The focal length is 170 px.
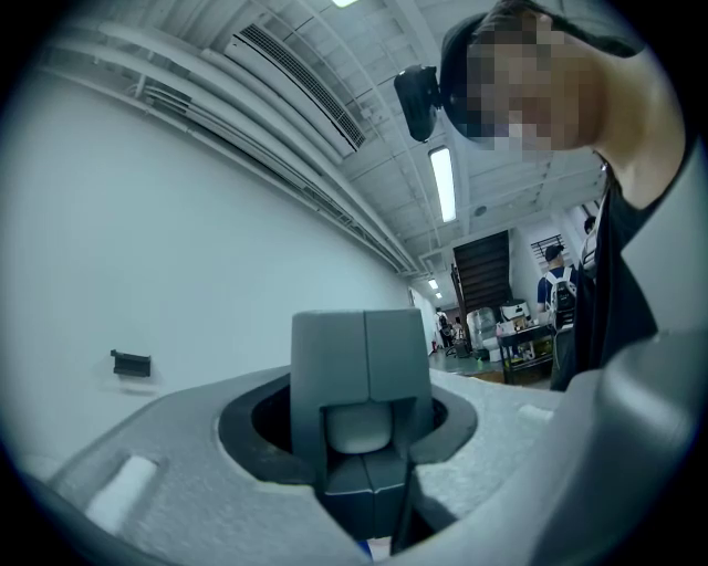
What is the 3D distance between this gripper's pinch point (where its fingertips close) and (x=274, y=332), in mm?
1089

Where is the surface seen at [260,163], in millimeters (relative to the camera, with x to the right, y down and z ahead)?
(-818, -1079, 1243)

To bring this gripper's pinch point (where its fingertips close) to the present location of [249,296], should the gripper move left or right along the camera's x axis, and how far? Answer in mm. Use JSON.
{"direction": "left", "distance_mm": 639}

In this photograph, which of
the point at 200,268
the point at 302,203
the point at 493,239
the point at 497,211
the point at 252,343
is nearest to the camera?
the point at 200,268

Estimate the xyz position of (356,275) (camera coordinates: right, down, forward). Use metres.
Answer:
(0.091, -0.059, 2.201)

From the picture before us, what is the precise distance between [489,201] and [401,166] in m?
1.75

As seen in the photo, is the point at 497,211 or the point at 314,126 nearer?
the point at 314,126

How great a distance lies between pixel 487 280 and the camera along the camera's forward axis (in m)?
3.38

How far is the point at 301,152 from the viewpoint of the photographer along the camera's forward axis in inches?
45.90

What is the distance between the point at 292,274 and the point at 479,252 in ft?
12.61

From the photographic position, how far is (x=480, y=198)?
2092 mm

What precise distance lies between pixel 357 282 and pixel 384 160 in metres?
1.48

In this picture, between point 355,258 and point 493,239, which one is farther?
point 493,239

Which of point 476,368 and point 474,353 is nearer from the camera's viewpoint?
point 476,368

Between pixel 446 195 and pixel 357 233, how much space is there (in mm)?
1225

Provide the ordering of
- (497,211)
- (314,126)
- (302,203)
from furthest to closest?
1. (497,211)
2. (302,203)
3. (314,126)

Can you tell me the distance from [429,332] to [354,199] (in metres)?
4.82

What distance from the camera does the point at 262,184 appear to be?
127.9 cm

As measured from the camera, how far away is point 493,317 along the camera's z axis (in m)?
2.90

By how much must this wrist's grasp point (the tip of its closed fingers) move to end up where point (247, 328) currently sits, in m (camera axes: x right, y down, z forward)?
(-0.617, 0.237, 0.775)

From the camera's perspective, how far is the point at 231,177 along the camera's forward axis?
1.02 metres

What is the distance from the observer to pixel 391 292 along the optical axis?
313.5 cm

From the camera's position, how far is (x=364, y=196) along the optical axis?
2043mm

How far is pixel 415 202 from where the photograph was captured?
219.0 cm

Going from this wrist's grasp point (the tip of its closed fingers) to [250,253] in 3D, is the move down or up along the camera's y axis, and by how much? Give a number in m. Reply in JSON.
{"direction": "up", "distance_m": 0.236}

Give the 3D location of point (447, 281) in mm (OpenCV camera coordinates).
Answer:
(2924, 33, 4600)

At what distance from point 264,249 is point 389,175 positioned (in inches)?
63.05
